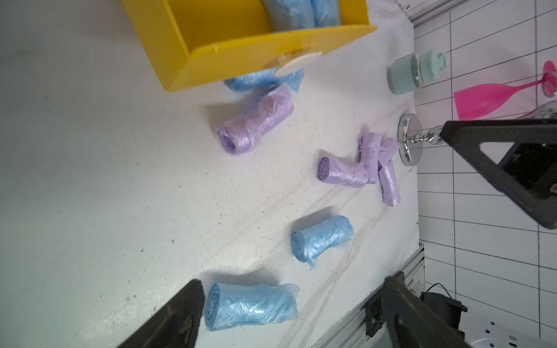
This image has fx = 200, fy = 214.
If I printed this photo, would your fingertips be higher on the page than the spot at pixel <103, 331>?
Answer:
Yes
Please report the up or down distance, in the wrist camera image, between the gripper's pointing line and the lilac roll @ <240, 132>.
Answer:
0.033 m up
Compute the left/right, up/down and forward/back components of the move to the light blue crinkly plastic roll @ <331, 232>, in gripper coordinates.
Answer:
0.068 m to the right, 0.122 m down, 0.167 m forward
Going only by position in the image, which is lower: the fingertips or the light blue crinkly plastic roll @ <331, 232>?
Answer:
The fingertips
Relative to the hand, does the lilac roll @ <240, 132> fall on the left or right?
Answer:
Left
